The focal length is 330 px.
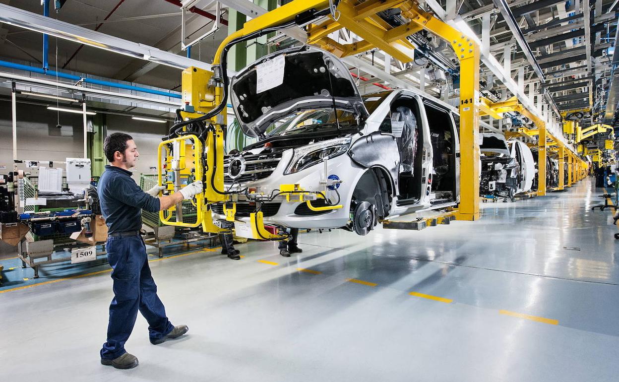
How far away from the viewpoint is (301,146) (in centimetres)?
303

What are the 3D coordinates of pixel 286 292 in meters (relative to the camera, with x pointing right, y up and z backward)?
(-0.23, -1.05, -3.37)

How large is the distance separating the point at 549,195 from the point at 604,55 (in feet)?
43.8

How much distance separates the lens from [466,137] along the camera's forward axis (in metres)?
4.33

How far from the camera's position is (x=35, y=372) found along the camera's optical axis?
197 cm

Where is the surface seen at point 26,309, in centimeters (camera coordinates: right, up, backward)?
(-264, -110, -304)

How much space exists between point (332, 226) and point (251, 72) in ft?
6.36

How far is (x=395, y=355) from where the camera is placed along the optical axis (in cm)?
209

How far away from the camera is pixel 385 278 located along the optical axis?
3.79 meters

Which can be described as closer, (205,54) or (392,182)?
(392,182)

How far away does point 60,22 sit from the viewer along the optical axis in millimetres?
4316

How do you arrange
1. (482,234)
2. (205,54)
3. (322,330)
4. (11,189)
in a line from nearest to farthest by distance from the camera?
(322,330) → (11,189) → (482,234) → (205,54)

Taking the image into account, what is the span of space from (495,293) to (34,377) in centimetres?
367

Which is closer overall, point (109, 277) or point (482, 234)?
point (109, 277)

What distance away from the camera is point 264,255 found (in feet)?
16.9

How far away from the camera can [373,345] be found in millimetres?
2223

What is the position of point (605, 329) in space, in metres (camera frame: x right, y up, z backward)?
(2.18, -1.02, -2.41)

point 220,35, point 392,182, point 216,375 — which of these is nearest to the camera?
point 216,375

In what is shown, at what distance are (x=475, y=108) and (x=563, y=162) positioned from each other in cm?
1969

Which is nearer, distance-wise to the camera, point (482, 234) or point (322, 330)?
point (322, 330)

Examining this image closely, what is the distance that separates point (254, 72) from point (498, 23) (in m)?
7.02

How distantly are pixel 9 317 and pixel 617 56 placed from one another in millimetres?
9854

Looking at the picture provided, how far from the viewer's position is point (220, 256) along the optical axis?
16.8ft
